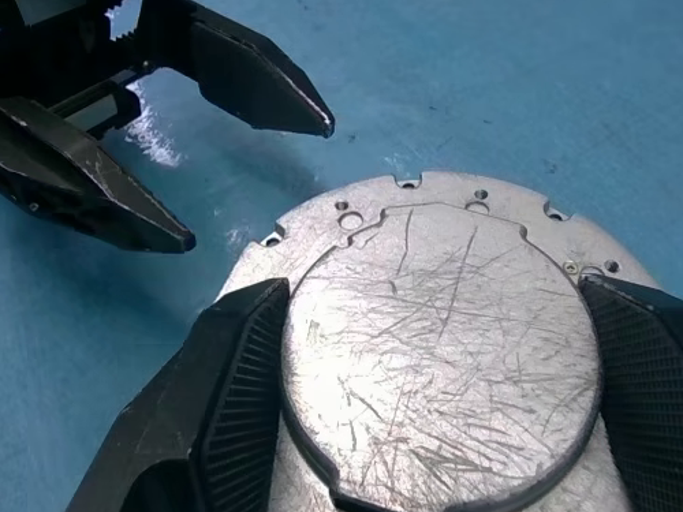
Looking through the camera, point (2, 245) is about 170 millimeters away.
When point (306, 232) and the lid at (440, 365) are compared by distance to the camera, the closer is the lid at (440, 365).
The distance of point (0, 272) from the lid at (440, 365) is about 139 millimeters.
